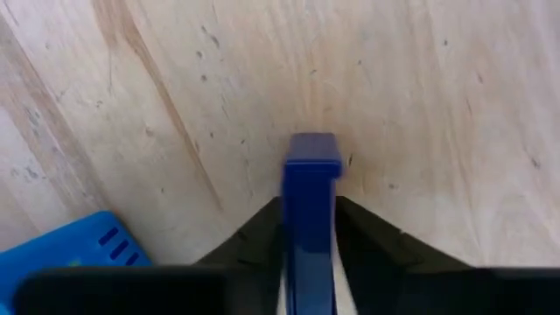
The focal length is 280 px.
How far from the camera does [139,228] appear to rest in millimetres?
126

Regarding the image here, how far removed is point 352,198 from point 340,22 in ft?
0.21

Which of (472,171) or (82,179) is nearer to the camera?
(472,171)

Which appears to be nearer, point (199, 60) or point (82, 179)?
point (199, 60)

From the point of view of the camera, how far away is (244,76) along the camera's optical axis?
0.331 ft

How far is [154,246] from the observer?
12.8 cm

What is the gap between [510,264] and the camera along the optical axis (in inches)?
4.35

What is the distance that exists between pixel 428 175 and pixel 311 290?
60mm

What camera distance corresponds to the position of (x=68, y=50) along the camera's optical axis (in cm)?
10.5

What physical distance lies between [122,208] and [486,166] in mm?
147

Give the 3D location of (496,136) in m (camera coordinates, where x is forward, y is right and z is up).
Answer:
(0.097, 0.074, 0.008)

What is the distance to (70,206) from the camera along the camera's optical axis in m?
0.13

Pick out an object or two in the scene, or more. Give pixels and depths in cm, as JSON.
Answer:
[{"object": "dark blue block", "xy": [311, 201], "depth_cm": 7.6}]

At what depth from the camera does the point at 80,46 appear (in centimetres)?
10.4

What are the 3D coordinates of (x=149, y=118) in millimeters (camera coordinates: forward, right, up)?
(110, -51, 16)

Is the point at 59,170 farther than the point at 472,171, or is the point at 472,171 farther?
the point at 59,170

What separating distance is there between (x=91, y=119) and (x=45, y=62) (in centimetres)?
2.6

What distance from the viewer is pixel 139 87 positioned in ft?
0.35
